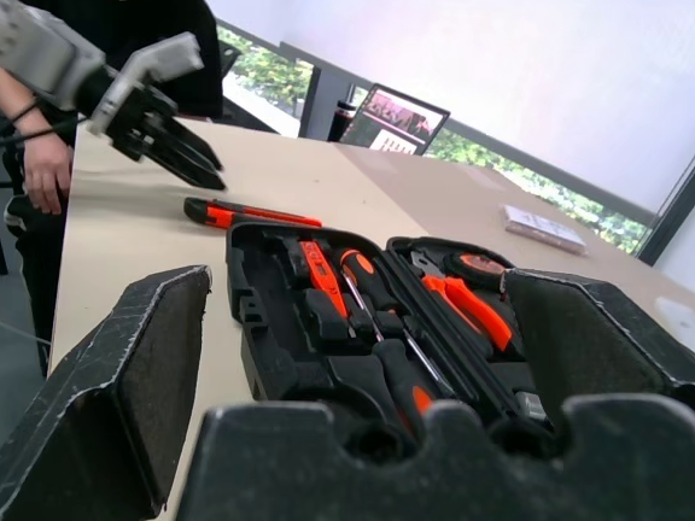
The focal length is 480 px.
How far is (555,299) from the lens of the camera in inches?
3.27

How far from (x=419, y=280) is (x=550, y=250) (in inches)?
14.46

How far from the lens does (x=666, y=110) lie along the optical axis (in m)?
0.845

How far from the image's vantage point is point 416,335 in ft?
1.130

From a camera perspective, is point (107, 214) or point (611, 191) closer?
point (107, 214)

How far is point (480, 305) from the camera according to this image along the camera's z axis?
1.262ft

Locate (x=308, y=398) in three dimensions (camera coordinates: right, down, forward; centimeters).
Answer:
(-2.2, 7.7, 26.5)

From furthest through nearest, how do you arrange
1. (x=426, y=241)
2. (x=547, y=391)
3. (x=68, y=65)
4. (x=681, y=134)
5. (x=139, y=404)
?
(x=681, y=134) > (x=426, y=241) > (x=68, y=65) > (x=547, y=391) > (x=139, y=404)

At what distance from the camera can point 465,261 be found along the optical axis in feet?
1.494

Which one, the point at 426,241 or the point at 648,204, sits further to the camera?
the point at 648,204

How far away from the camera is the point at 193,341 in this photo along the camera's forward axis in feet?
0.294

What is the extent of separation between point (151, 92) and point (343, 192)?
29.1 centimetres

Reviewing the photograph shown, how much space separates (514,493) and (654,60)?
1038mm

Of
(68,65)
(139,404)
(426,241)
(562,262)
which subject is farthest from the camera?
(562,262)

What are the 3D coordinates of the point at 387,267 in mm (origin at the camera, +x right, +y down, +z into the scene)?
(35, 6, 413)

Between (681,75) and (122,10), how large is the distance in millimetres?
1007

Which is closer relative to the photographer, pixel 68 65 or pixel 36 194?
pixel 68 65

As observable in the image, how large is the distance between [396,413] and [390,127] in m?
0.983

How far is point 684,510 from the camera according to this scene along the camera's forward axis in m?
0.043

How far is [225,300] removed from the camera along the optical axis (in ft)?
1.149

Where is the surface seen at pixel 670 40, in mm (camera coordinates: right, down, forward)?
(555, -379, 843)

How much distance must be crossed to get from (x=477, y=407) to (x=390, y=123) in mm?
964

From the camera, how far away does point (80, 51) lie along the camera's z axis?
0.388 m
